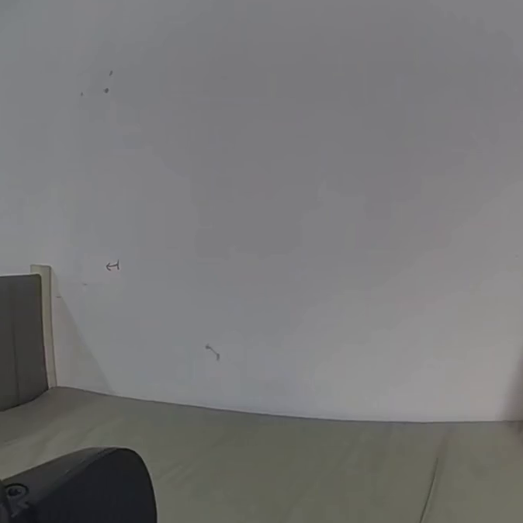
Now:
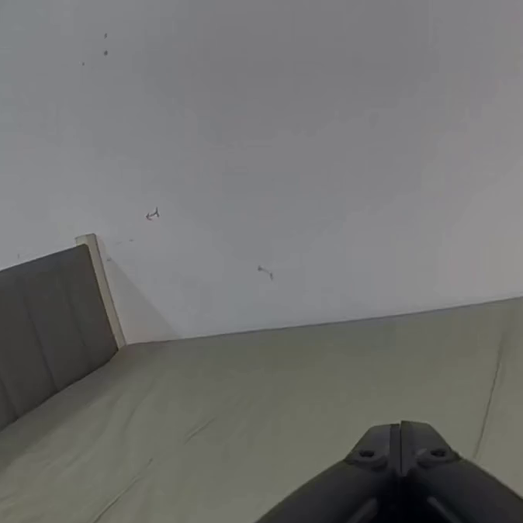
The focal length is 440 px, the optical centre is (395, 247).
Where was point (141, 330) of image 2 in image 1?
[75, 376]
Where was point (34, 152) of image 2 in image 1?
[11, 164]
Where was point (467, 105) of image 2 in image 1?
[439, 232]
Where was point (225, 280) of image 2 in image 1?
[170, 348]
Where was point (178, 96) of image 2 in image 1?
[165, 156]
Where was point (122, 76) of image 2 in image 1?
[117, 119]
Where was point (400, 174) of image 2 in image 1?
[362, 286]
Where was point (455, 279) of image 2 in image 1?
[397, 395]
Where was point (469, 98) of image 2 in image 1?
[442, 227]
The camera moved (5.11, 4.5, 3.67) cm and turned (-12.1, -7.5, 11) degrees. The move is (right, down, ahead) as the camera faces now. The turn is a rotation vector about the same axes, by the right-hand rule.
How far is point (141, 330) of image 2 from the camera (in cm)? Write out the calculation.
Match in image 1: (75, 376)
Lens distortion: too large to triangulate
Depth: about 127.4 cm
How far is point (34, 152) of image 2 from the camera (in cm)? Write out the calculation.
Match in image 1: (11, 164)
Lens distortion: too large to triangulate
Depth: about 118.9 cm
